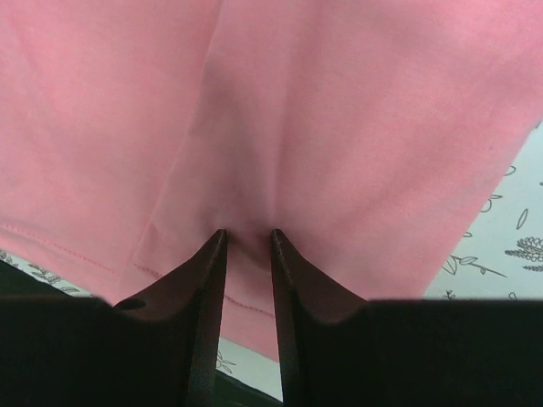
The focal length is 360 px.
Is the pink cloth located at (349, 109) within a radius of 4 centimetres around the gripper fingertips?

no

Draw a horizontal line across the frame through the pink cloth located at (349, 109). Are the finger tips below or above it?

below

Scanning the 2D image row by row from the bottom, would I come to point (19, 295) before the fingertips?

yes

